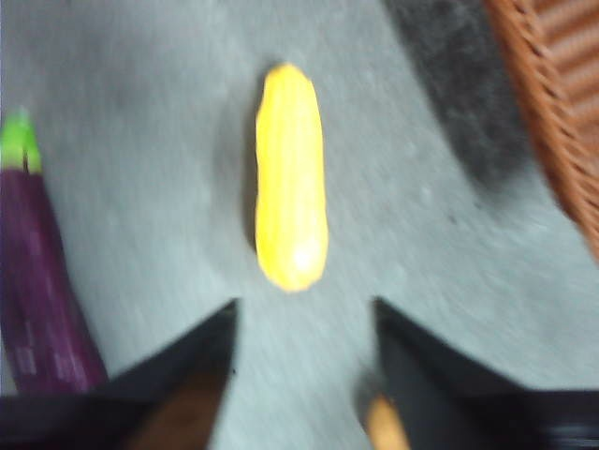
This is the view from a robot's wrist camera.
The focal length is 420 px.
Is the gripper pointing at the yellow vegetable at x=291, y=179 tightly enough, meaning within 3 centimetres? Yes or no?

Yes

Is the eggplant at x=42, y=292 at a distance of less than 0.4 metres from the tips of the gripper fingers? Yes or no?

Yes

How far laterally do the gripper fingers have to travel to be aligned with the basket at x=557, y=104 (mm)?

Right by 150 millimetres

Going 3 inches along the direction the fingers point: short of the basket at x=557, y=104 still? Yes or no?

Yes

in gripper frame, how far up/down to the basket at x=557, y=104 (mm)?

Up by 50 millimetres

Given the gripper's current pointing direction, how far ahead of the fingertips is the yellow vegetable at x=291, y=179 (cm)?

12.2 centimetres

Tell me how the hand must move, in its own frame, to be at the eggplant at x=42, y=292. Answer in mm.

Left by 134 millimetres, down by 36 millimetres and forward by 76 millimetres

